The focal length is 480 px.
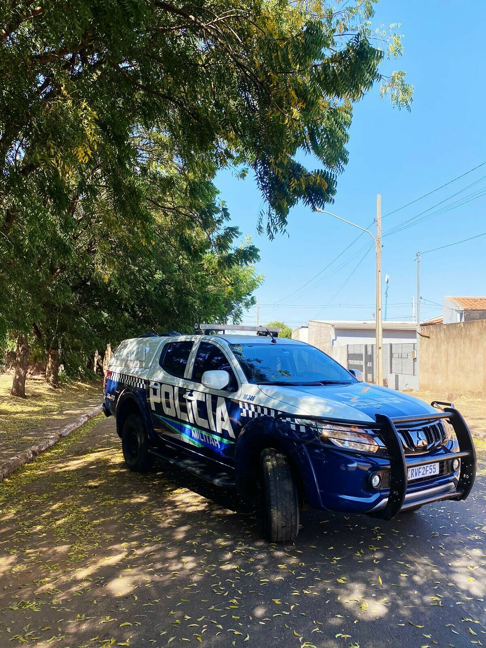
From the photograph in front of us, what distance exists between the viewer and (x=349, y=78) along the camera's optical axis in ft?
16.8

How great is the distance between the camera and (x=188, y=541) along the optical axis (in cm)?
443

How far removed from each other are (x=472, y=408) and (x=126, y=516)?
460 inches

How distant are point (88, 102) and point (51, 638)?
5418mm

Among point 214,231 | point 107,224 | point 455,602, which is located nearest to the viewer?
point 455,602

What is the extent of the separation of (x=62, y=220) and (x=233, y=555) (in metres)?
5.31

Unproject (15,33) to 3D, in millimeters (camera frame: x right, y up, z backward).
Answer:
(-2789, 3570, -5926)

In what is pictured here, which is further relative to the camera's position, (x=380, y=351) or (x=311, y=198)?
(x=380, y=351)

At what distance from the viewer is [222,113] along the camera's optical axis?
6.82 metres

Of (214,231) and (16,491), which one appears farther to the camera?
(214,231)

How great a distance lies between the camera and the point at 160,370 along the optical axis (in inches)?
257

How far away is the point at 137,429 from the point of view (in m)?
6.79

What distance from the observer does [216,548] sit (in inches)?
167

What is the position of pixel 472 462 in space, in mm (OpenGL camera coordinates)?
(2074, -1256, -4367)

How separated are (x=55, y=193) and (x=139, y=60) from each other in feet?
7.25

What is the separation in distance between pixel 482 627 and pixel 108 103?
6.55 metres

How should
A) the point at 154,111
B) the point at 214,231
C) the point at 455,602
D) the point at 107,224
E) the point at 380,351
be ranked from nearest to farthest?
the point at 455,602 < the point at 154,111 < the point at 107,224 < the point at 214,231 < the point at 380,351

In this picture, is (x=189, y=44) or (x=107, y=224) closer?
(x=189, y=44)

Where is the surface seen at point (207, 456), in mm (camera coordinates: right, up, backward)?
(-385, -1441, -5238)

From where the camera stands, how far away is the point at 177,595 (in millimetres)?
3447

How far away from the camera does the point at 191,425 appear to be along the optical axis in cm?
554

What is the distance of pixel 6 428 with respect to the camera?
35.5ft

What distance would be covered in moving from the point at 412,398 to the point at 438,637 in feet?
7.40
